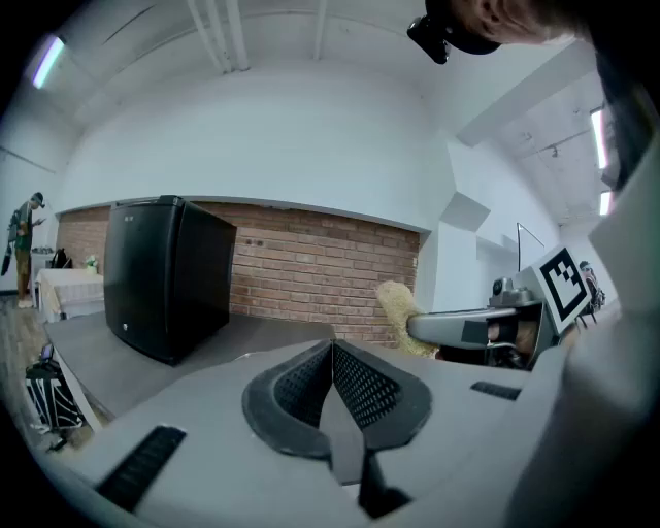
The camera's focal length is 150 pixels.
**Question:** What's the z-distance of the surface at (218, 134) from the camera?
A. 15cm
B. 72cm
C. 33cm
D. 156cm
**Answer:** B. 72cm

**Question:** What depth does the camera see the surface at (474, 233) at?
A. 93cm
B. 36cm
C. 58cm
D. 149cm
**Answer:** A. 93cm

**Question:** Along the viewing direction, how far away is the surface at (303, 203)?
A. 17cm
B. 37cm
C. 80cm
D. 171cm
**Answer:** C. 80cm

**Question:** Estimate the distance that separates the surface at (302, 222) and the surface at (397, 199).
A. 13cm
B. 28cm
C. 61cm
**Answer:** C. 61cm

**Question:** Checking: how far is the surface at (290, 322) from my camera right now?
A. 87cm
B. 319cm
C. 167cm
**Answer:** A. 87cm

